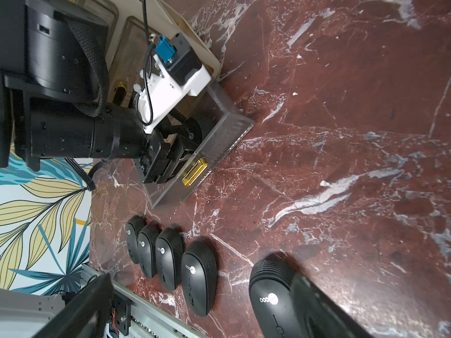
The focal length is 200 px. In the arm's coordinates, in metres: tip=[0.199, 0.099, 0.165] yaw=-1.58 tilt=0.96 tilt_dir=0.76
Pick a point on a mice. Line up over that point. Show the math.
Mice: pixel (149, 232)
Going straight down, the gripper lands at: (307, 243)
Offset right in the image ≈ -0.280 m
Offset up in the image ≈ -0.013 m (measured in the arm's xy plane; from this camera angle, the point appears above the landing spot)
Image right, in the arm's axes = (cos(yaw), sin(yaw)) = (cos(-1.58), sin(-1.58)) = (-0.009, -1.000)
Image up, in the arm's axes = (-sin(yaw), cos(yaw)) = (1.000, -0.009)
Move = offset right × image right + offset up × image up = -0.280 × (-0.009, -1.000) + (-0.013) × (1.000, -0.009) = (-0.010, 0.280) m
Target = tip + move = (0.199, 0.099) + (-0.010, 0.280) = (0.189, 0.379) m
Distance to move = √((-0.010)² + 0.280²) = 0.280 m
Lined up before the move (within 0.02 m)? 0.280 ≥ 0.02, so no
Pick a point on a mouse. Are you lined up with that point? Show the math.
Mouse: pixel (199, 271)
Going straight down, the gripper lands at: (307, 243)
Offset right in the image ≈ -0.136 m
Offset up in the image ≈ -0.049 m
Image right, in the arm's axes = (cos(yaw), sin(yaw)) = (cos(-1.58), sin(-1.58)) = (-0.009, -1.000)
Image up, in the arm's axes = (-sin(yaw), cos(yaw)) = (1.000, -0.009)
Move = offset right × image right + offset up × image up = -0.136 × (-0.009, -1.000) + (-0.049) × (1.000, -0.009) = (-0.048, 0.136) m
Target = tip + move = (0.199, 0.099) + (-0.048, 0.136) = (0.151, 0.235) m
Distance to move = √((-0.048)² + 0.136²) = 0.144 m
Lined up (within 0.02 m)? 0.144 ≥ 0.02, so no
